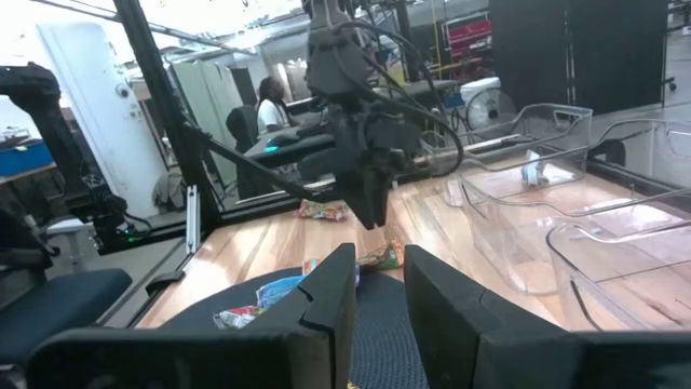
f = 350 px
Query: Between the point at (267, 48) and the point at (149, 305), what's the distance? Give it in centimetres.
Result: Around 426 centimetres.
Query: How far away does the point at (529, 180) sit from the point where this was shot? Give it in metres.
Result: Around 0.59 metres.
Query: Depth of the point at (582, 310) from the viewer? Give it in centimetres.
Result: Around 32 centimetres.
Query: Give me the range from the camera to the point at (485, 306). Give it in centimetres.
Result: Around 7 centimetres.
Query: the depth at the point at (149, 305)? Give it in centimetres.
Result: Around 53 centimetres.
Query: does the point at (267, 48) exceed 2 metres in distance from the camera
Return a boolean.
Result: True
